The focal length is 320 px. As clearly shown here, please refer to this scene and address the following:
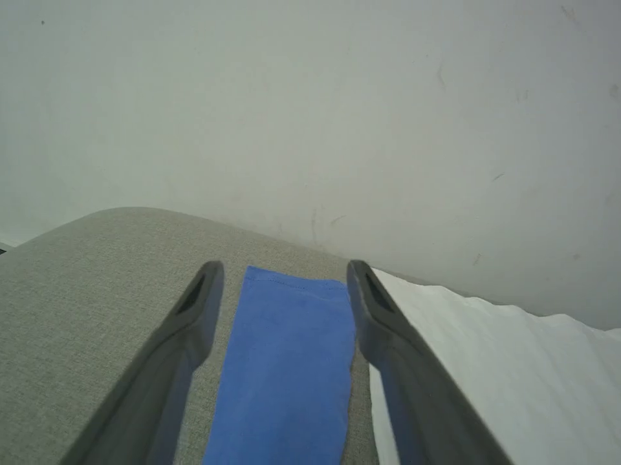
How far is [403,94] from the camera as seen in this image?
419mm

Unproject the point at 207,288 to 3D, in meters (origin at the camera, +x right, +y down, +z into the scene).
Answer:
(-0.027, 0.015, 0.085)

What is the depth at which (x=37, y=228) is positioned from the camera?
2.295ft

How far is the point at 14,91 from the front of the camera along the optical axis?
21.62 inches

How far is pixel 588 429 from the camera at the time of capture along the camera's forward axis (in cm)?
20.0

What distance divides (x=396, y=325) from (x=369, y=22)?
426 mm

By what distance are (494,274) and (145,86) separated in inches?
24.54

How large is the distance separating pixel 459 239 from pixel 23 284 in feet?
1.716

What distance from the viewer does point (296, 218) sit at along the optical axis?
53.5 cm

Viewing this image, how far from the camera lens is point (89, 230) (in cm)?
34.9

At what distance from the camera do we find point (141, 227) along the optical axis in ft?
1.200

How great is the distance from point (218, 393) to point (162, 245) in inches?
7.70

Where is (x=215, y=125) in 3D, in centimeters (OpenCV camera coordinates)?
(-15.2, -17.0, 49.5)

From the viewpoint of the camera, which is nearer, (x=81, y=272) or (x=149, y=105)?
(x=81, y=272)

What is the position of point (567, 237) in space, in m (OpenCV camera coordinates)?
(0.358, 0.008, 0.451)

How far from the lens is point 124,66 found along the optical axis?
483mm

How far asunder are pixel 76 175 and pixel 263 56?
0.456 m

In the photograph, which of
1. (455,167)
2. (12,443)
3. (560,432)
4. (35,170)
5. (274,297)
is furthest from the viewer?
(35,170)

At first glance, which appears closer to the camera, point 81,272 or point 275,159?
point 81,272

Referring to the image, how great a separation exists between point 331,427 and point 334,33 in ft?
1.409

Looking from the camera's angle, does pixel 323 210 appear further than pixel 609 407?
Yes

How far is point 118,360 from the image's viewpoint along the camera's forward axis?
20.6 cm

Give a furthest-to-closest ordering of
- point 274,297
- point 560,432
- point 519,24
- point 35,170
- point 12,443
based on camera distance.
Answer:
point 35,170 → point 519,24 → point 274,297 → point 560,432 → point 12,443
